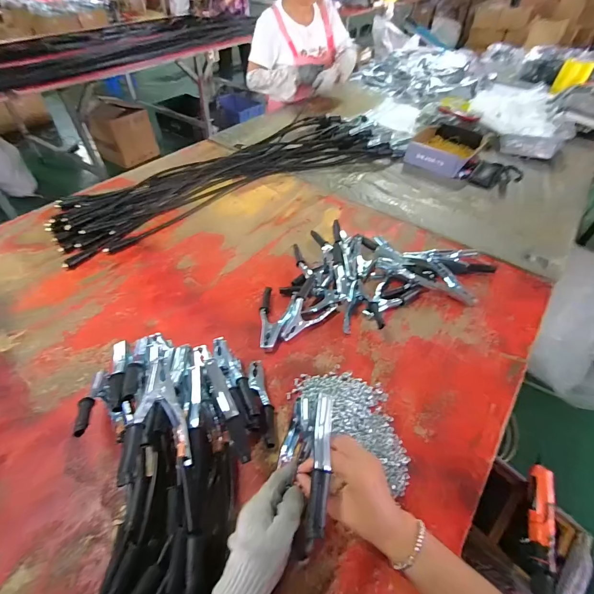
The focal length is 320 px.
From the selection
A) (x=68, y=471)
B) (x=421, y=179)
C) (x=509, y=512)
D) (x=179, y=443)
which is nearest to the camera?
(x=179, y=443)

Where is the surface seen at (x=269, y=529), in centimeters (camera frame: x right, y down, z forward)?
(-2.9, 24.9, 34.6)

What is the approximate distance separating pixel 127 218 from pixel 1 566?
0.739 meters

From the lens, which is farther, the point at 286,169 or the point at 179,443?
the point at 286,169

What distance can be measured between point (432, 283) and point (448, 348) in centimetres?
15.1

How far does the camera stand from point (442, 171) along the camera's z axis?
1087mm

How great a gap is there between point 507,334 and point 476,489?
32.6 centimetres

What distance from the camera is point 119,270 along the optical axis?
77.5 centimetres

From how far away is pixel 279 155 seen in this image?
45.45 inches

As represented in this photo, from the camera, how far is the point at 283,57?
4.943 feet

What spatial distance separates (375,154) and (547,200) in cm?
55.2

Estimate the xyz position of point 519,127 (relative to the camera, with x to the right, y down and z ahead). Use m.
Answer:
(0.865, -0.659, 1.258)

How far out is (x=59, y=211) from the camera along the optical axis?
3.059 feet

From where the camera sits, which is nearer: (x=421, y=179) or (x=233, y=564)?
(x=233, y=564)

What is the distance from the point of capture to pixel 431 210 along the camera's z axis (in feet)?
3.223

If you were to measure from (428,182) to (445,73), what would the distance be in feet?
3.599

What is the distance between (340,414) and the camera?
52.0 centimetres

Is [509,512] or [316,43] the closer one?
[509,512]

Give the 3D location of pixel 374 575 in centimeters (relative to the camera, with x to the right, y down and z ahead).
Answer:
(9.6, 34.5, 40.1)

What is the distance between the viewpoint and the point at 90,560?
1.367 feet

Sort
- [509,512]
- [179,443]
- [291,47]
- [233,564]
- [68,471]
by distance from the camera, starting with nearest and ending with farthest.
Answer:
[233,564], [179,443], [68,471], [509,512], [291,47]

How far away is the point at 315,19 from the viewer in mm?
1445

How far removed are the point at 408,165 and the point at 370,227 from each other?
398 mm
